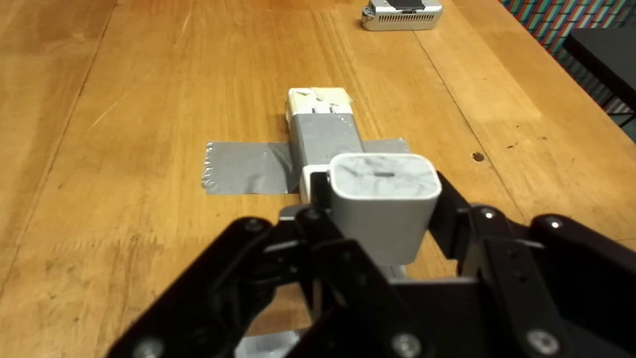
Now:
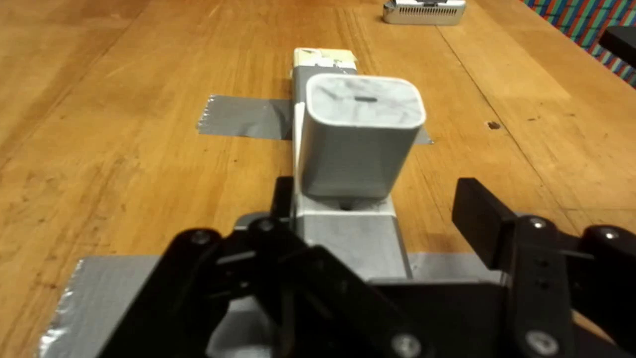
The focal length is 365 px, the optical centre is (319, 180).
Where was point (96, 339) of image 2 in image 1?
out of view
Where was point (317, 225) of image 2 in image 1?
hidden
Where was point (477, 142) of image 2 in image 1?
[466, 179]
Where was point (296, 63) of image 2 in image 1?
[294, 110]
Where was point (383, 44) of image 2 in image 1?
[366, 59]
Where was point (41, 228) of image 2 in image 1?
[79, 328]
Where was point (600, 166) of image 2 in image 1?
[570, 195]
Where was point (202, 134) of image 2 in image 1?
[210, 194]
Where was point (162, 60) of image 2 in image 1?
[147, 99]
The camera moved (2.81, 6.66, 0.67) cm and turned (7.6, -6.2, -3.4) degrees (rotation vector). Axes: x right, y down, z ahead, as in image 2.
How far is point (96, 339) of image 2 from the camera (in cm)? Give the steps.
In image 1: out of view, so can't triangulate
Depth ≈ 13.5 cm
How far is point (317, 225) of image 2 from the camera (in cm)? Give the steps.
In image 1: hidden, so can't triangulate
Depth ≈ 14.8 cm
